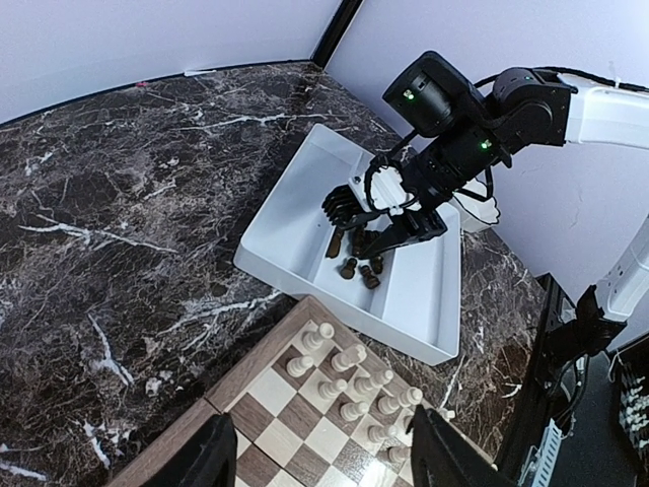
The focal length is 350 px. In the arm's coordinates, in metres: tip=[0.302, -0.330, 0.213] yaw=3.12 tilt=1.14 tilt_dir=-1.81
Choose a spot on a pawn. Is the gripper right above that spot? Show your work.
Pawn: pixel (298, 365)
Going straight down, the gripper lands at: (215, 456)
Error right in the picture: about 0.051 m
Error up in the picture: about 0.075 m
Picture right, in the arm's axes = (cos(yaw), sin(yaw)) = (cos(3.12), sin(3.12)) = (-1.000, 0.022)
Picture up, in the arm's axes = (-sin(yaw), cos(yaw)) = (-0.022, -1.000)
Move = error right * picture right + error up * picture up = 0.051 * (-1.000, 0.022) + 0.075 * (-0.022, -1.000) = (-0.053, -0.074) m
New position = tip + move = (0.302, -0.330) + (-0.053, -0.074) = (0.249, -0.404) m
Length of the move = sqrt((-0.053)^2 + (-0.074)^2) = 0.091 m
Lined up (within 0.02 m)? 0.091 >= 0.02, so no
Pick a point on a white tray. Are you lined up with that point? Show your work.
White tray: pixel (411, 314)
Going straight down, the gripper lands at: (215, 456)
Error right in the picture: about 0.211 m
Error up in the picture: about 0.172 m
Picture right, in the arm's axes = (cos(yaw), sin(yaw)) = (cos(3.12), sin(3.12)) = (-1.000, 0.022)
Picture up, in the arm's axes = (-sin(yaw), cos(yaw)) = (-0.022, -1.000)
Move = error right * picture right + error up * picture up = 0.211 * (-1.000, 0.022) + 0.172 * (-0.022, -1.000) = (-0.215, -0.167) m
New position = tip + move = (0.302, -0.330) + (-0.215, -0.167) = (0.087, -0.497) m
Length of the move = sqrt((-0.215)^2 + (-0.167)^2) = 0.272 m
Lined up (within 0.02 m)? 0.272 >= 0.02, so no
